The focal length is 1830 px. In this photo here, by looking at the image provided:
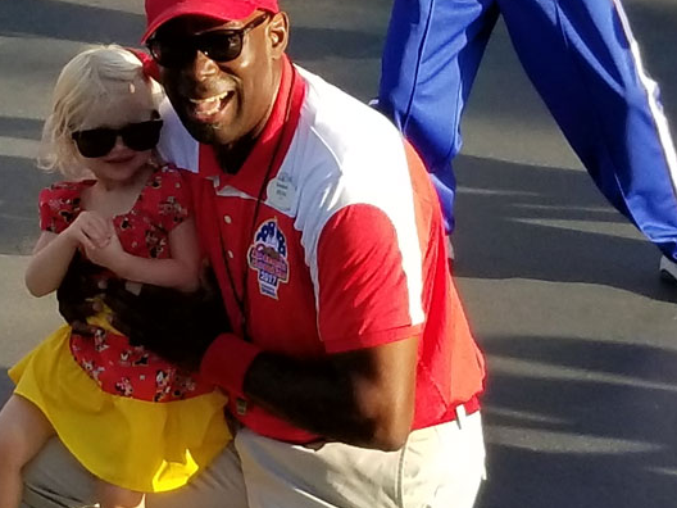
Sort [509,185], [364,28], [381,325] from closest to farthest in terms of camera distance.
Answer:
[381,325] → [509,185] → [364,28]

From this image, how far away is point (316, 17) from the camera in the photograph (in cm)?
729

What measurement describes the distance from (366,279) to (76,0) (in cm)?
504

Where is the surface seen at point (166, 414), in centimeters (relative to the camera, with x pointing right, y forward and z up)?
(-29, 308, -27)

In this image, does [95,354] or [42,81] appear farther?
[42,81]

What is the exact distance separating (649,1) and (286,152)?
16.2ft

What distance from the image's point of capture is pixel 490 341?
491 centimetres

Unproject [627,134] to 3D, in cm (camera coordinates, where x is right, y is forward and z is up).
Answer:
(77, 492, 32)

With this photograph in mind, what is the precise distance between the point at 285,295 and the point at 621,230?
2824 mm

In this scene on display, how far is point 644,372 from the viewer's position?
15.6ft

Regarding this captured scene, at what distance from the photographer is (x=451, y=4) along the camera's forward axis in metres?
4.81

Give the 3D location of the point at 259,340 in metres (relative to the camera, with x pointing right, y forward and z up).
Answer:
(-0.13, 2.98, -0.14)

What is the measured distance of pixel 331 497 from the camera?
9.89 feet

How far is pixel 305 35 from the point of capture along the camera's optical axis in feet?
23.2

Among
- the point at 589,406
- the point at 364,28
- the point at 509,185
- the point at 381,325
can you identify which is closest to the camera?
the point at 381,325

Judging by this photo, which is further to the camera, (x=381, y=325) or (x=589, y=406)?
(x=589, y=406)

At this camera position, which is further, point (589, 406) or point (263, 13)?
point (589, 406)

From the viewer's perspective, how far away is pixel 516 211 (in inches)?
224

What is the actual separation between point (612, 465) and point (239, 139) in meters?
1.76

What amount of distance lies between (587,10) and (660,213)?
63cm

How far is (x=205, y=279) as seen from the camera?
10.1 feet

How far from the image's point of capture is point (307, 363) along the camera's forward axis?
9.48 feet

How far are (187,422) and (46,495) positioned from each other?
0.31m
